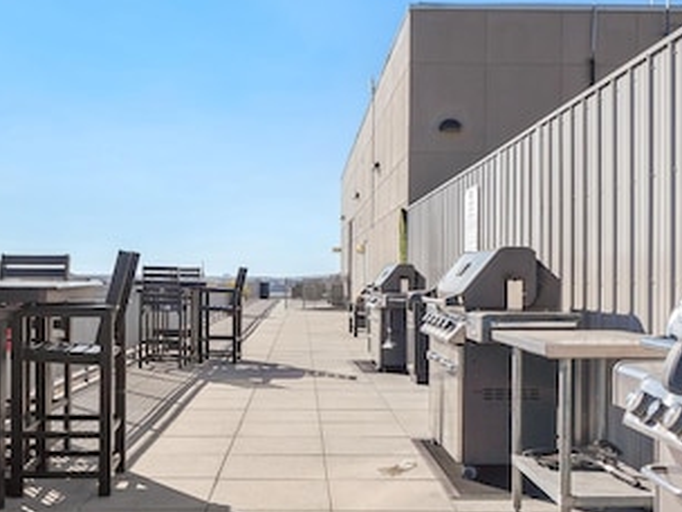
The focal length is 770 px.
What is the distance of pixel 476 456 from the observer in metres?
5.72

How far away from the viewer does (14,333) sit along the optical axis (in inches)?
202

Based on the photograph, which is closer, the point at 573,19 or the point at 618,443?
the point at 618,443

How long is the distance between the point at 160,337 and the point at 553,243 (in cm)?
837

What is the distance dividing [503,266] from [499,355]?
80cm

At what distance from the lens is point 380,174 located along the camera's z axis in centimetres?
2303

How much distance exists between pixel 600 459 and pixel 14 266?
532 centimetres

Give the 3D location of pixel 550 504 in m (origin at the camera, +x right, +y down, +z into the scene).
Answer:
(1.38, 1.64, 5.16)

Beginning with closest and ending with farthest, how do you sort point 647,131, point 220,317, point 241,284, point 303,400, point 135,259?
1. point 647,131
2. point 135,259
3. point 303,400
4. point 241,284
5. point 220,317

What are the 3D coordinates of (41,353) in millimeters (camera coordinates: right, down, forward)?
(-2013, 656, 5078)

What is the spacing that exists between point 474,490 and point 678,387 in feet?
10.7

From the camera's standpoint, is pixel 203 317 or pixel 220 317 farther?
pixel 220 317

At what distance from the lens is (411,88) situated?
57.1 ft

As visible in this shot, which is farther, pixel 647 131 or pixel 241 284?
pixel 241 284

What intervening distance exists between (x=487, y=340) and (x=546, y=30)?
14.1 metres

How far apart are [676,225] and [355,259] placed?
2769cm

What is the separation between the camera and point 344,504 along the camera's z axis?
4.96 metres

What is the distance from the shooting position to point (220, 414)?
8.19 m

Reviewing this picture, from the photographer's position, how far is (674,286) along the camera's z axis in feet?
14.0

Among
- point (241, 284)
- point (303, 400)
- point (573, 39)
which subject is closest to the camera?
point (303, 400)

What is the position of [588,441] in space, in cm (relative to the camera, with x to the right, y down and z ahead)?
(171, 128, 541)

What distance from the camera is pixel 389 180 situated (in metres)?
20.8

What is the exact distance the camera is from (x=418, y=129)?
17483mm
